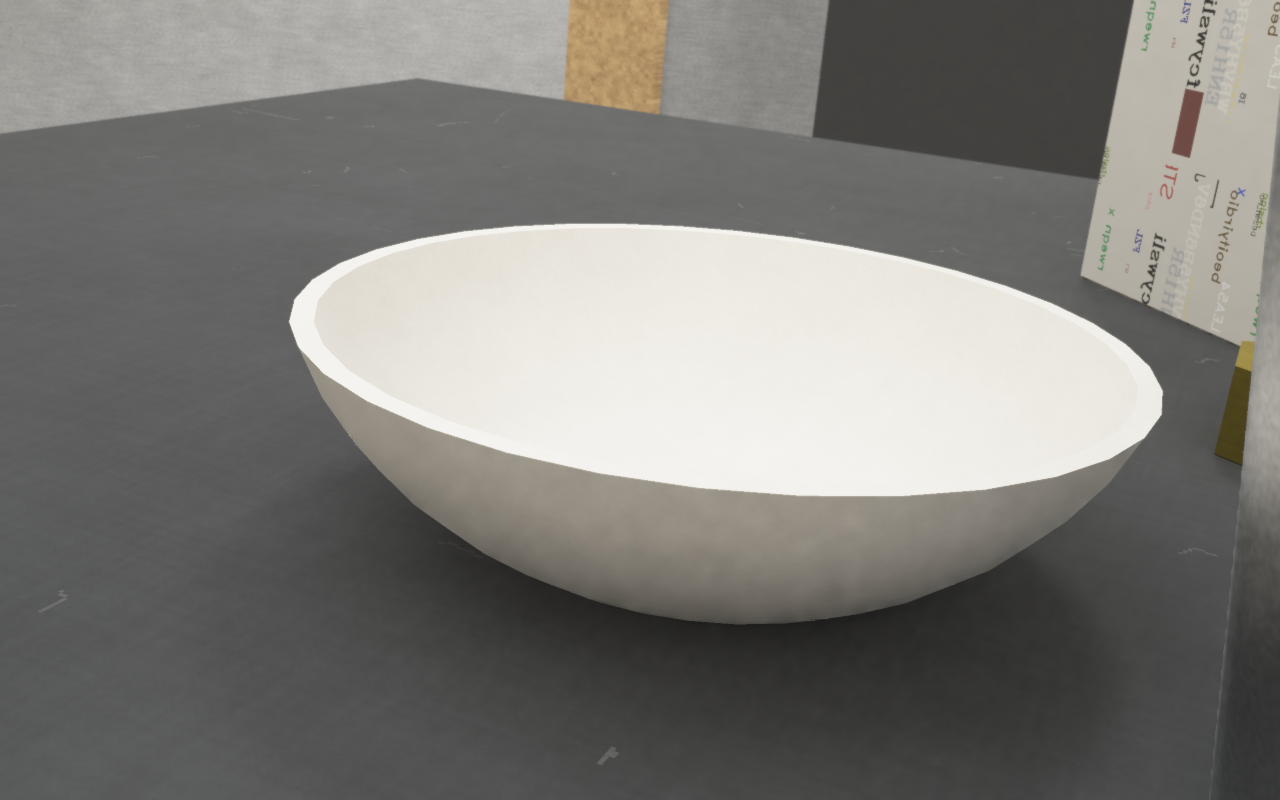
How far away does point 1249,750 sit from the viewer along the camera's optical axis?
11.8cm

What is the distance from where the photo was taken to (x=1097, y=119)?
137.6 cm

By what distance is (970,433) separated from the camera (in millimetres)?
210

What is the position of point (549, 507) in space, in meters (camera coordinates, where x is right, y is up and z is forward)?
(-0.009, -0.011, 0.143)

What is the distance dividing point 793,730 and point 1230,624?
0.050 metres

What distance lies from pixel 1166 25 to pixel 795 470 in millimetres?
187

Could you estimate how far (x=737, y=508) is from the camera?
137 mm

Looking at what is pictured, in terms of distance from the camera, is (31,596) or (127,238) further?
(127,238)

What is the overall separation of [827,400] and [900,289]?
23mm

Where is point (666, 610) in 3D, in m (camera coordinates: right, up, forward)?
(0.003, -0.024, 0.159)

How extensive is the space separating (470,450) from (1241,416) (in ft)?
0.519

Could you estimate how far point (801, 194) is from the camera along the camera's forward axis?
446 mm

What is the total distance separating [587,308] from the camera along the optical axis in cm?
23.5

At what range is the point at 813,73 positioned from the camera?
2.596 meters

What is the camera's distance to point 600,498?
0.139m

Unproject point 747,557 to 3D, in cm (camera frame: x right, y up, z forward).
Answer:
(1.1, -1.6, 14.2)

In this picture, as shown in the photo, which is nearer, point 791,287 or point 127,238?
point 791,287

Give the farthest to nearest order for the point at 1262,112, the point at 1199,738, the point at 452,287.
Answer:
1. the point at 1262,112
2. the point at 452,287
3. the point at 1199,738

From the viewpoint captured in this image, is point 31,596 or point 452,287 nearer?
point 31,596

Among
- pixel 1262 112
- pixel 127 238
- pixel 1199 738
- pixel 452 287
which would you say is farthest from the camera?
pixel 127 238

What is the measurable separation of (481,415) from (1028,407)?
0.083m

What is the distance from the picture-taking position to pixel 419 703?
0.152 metres

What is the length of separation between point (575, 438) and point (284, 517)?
0.159 feet
